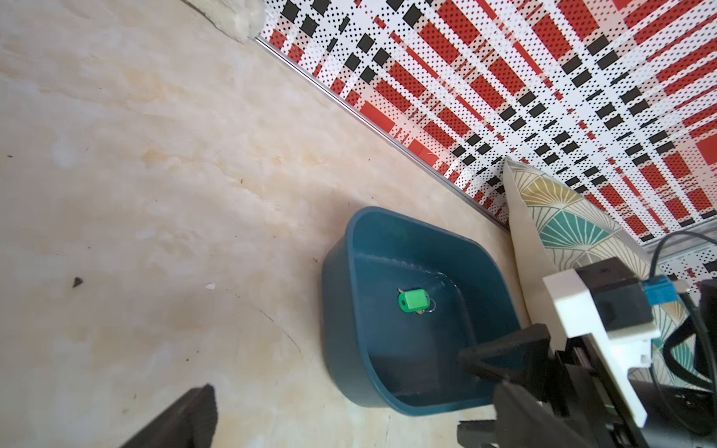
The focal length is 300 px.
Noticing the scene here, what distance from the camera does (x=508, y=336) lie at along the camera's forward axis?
0.882ft

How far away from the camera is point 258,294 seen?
244 mm

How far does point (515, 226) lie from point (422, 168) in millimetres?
199

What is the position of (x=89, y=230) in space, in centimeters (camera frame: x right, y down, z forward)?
(-17.7, 0.4, 19.3)

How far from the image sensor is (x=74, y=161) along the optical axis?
0.207m

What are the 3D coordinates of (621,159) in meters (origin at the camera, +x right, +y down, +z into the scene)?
(0.490, -0.112, 0.573)

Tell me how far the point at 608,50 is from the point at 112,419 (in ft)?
2.163

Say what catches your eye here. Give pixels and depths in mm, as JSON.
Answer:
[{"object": "green key", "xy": [415, 300], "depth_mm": 346}]

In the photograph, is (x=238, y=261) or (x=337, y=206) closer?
(x=238, y=261)

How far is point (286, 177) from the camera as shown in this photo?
32.5cm

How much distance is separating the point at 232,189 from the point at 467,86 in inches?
16.26

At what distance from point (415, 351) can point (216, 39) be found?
1.327 feet

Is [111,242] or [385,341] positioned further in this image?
[385,341]

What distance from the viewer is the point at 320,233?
0.317 m

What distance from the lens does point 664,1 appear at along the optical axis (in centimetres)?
39.4

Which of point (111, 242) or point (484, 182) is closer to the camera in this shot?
point (111, 242)

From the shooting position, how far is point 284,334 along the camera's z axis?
0.243 m

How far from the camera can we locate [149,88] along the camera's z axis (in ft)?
0.887
